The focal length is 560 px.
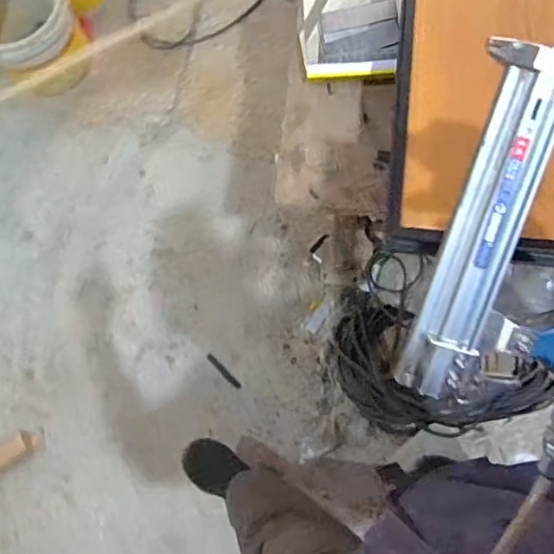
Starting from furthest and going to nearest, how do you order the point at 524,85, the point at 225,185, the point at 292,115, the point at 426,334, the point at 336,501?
the point at 225,185 → the point at 336,501 → the point at 292,115 → the point at 426,334 → the point at 524,85

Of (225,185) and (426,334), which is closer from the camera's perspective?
(426,334)

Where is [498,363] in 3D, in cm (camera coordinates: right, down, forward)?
(14.1, 5.4, 34.5)

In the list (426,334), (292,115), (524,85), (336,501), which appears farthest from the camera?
(336,501)

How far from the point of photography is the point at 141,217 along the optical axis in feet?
5.38

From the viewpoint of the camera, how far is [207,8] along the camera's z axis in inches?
70.41

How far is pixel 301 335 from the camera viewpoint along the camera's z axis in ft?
4.90

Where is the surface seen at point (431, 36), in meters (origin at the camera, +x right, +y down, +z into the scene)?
(0.165, -0.257, 0.562)

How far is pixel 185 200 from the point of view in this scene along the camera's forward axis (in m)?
1.63

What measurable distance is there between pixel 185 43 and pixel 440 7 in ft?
4.44

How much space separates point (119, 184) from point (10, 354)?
1.798 feet

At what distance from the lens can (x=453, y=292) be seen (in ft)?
1.03

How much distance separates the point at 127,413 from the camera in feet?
4.95

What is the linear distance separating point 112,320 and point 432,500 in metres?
1.21

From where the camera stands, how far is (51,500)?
1503 mm

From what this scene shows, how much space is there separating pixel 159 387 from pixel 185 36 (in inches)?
43.06

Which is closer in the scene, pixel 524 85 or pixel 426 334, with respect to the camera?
pixel 524 85

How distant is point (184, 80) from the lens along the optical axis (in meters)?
1.72

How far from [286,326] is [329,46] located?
91.8 centimetres

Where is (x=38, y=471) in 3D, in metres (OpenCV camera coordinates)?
(-0.599, 0.486, 1.516)

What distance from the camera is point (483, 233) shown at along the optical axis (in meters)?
0.30

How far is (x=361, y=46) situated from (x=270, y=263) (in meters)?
0.90

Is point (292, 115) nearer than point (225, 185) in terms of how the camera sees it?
Yes
